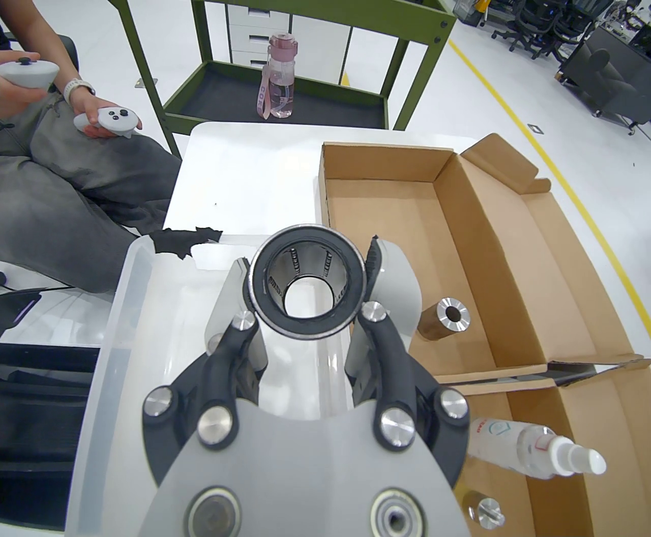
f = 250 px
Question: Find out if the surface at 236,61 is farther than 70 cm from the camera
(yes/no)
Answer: Yes

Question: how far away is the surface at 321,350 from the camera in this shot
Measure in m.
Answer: 0.282 m

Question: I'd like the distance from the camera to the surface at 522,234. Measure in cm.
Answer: 35.0 cm

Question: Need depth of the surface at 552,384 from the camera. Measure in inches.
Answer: 8.6 in

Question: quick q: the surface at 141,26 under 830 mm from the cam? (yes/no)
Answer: No

